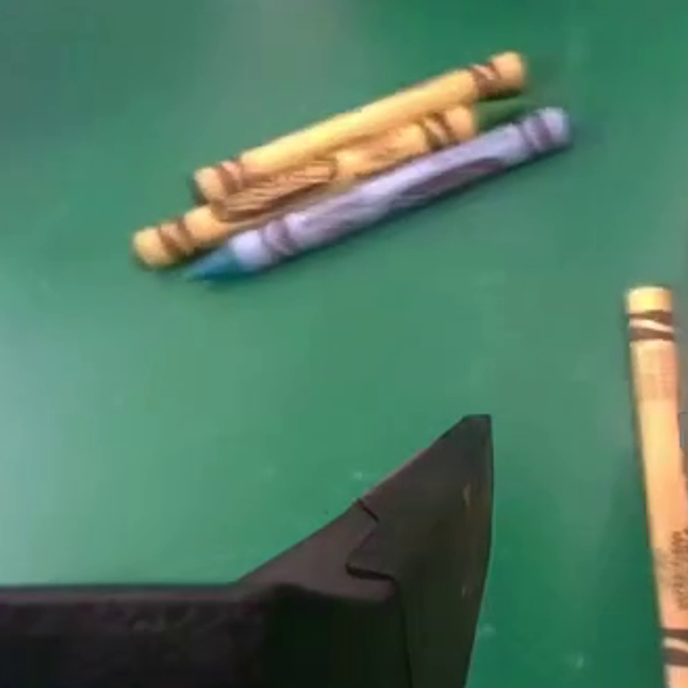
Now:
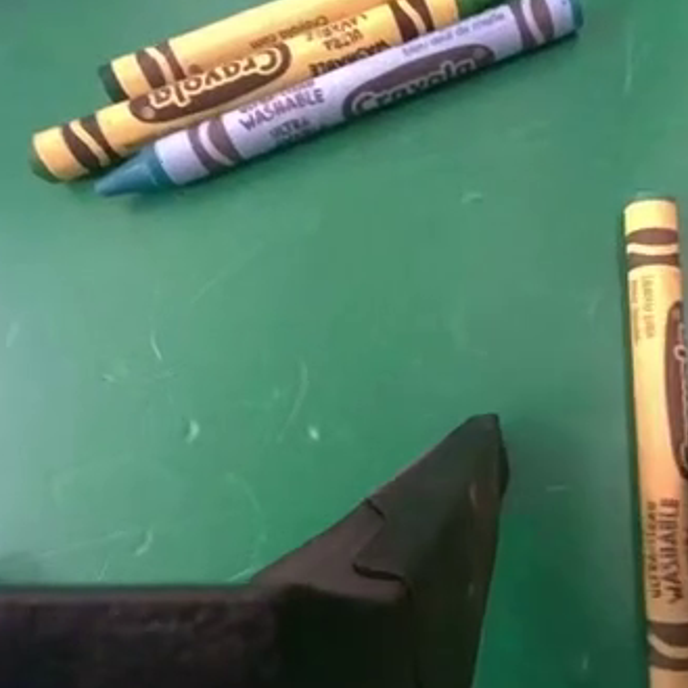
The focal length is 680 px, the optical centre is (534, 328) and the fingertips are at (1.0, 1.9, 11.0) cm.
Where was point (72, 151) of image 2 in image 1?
[164, 245]
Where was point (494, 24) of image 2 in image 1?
[503, 138]
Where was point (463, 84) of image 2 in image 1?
[480, 187]
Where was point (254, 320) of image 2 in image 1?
[312, 384]
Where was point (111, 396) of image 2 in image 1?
[195, 446]
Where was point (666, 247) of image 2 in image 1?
[665, 326]
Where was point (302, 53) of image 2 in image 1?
[348, 164]
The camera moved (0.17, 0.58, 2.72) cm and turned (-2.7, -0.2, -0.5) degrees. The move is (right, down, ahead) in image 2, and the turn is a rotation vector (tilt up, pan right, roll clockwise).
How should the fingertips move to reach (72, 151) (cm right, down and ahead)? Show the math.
In image 1: (164, 245)
Lens distortion: small
Without the rotation = (164, 245) rotated by (2.7, 0.2, 0.5) degrees = (165, 209)
Disparity in x = 165 - 72 = 93 px
Pixels from centre = 165 - 534 = -369 px
Depth = (focal length × move right - pixels from centre × move ahead) / disparity = (680 × 0.17 - (-369) × 2.72) / 93 = (115.6 - (-1003.68)) / 93 = 1119.28 / 93 = 12.0 cm
Right of the camera ≈ -8.3 cm
Down from the camera ≈ -3.2 cm
From the fingertips = (right, down, depth) - fingertips = (-8.3, -3.2, 12.0) - (1.0, 1.9, 11.0) = (-9.3, -5.1, 1.0) cm
Would closing now pinch that exact spot? no
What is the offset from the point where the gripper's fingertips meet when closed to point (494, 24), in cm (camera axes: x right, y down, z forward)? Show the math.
In image 1: (503, 138)
Lens distortion: small
Without the rotation = (503, 138) rotated by (2.7, 0.2, 0.5) degrees = (507, 103)
Disparity in y = 103 - 24 = 79 px
Pixels from centre = 103 - 328 = -225 px
Depth = (focal length × move down - pixels from centre × move ahead) / disparity = (680 × 0.58 - (-225) × 2.72) / 79 = (394.4 - (-612)) / 79 = 1006.4 / 79 = 12.7 cm
Right of the camera = (x - centre x) × depth / focal length = (494 - 534) × 12.7 / 680 = -0.7 cm
Down from the camera = (y - centre y) × depth / focal length = (24 - 328) × 12.7 / 680 = -5.7 cm
From the fingertips = (right, down, depth) - fingertips = (-0.7, -5.7, 12.7) - (1.0, 1.9, 11.0) = (-1.7, -7.6, 1.7) cm
Would closing now pinch that exact spot? no
